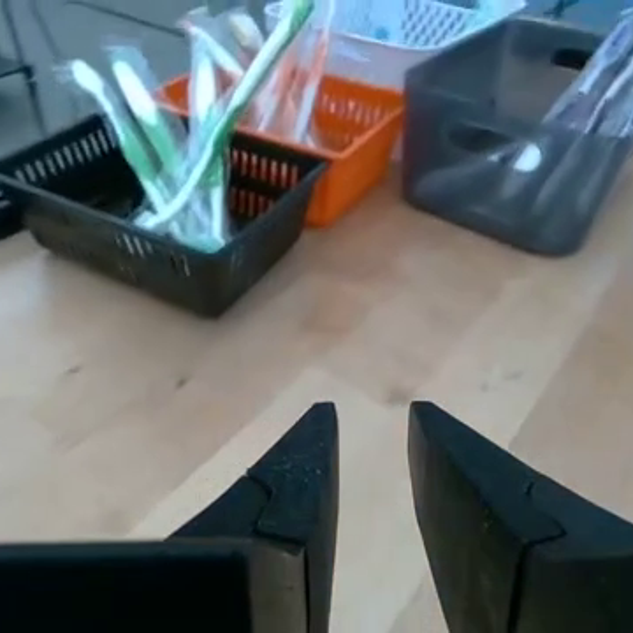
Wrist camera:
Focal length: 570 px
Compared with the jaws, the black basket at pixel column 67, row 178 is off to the left.
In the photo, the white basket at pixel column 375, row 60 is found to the right of the gripper.
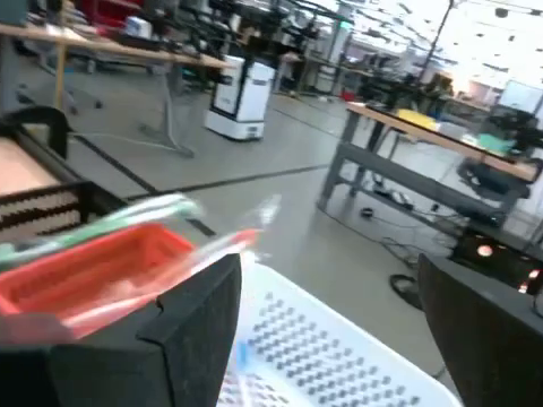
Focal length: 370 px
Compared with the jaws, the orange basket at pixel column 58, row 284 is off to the left.
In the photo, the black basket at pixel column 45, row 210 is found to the left of the gripper.
